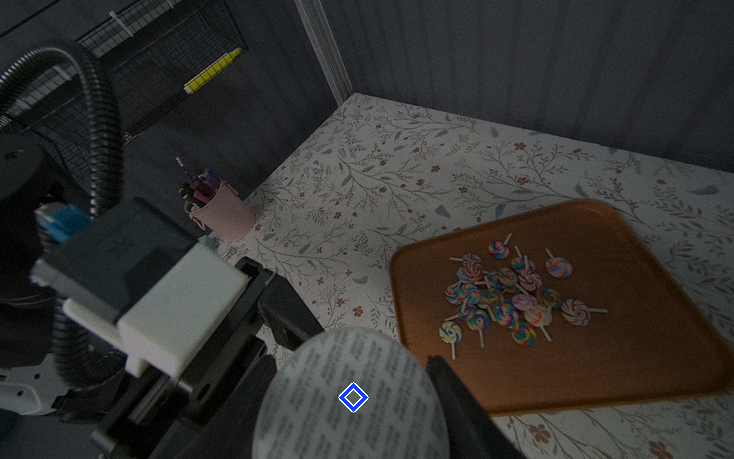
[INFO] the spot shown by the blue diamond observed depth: 0.067 m.
